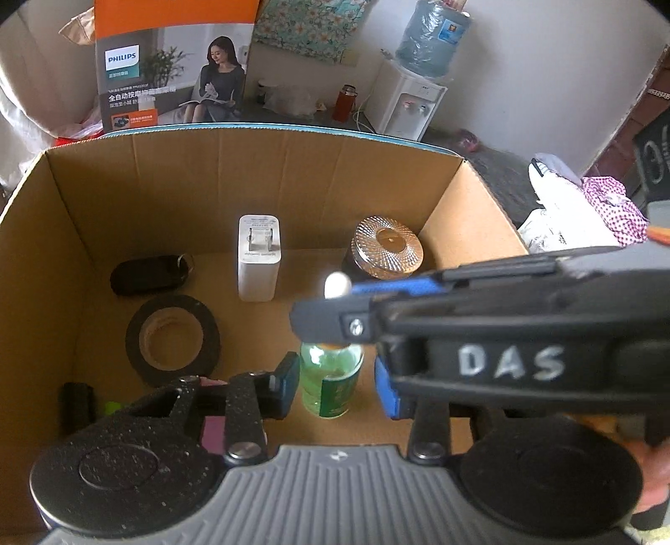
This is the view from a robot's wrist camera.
Q: Could you tell me how far apart the surface at 179,371 and the surface at 471,185 really are in millimeters? Just the number.
A: 245
Q: i need the depth for the surface at 179,371
Answer in millimeters. Just the number.
A: 174
Q: what is distance between the surface at 475,103 and the surface at 266,467
Answer in millimeters. Just the number.
A: 2000
